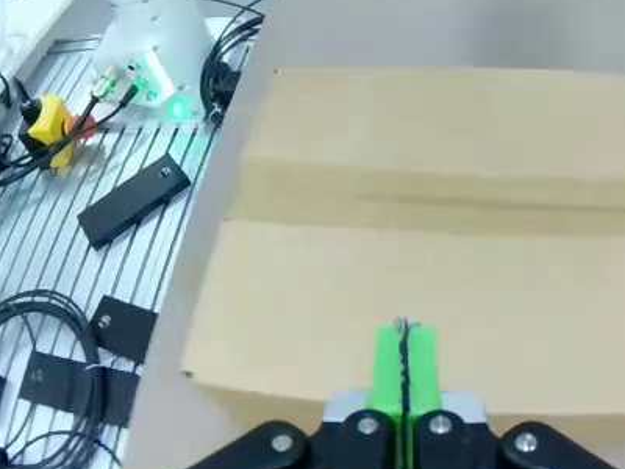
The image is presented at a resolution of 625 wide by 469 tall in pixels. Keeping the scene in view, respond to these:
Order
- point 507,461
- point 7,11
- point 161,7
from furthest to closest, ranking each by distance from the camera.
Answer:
point 7,11
point 161,7
point 507,461

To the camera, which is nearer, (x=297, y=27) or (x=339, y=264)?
(x=339, y=264)

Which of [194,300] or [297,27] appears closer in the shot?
[194,300]

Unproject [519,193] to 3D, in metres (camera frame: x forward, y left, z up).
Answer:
(0.323, -0.126, 0.025)

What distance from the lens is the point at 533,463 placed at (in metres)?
0.09

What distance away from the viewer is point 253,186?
35.9 cm

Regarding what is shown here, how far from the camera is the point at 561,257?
11.61 inches

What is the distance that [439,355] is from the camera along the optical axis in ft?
0.92

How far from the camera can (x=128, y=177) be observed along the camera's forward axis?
0.73 m

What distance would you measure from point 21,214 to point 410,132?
2.007 feet

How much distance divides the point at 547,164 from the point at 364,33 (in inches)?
12.77

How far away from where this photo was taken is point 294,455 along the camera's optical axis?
0.10 metres

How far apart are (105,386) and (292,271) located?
34.8 cm

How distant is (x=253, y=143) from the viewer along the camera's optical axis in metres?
0.38

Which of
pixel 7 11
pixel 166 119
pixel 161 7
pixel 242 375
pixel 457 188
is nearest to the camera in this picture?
pixel 242 375

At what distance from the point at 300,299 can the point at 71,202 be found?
1.753ft

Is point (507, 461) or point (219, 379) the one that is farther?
point (219, 379)

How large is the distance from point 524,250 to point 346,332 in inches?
4.38

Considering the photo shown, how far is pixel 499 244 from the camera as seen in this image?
307 mm

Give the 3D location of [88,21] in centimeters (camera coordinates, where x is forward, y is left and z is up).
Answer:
(236.5, 108.5, 98.5)

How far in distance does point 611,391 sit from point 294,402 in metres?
0.17

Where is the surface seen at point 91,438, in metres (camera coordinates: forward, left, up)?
(0.528, 0.235, -0.213)

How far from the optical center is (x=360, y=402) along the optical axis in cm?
11.9
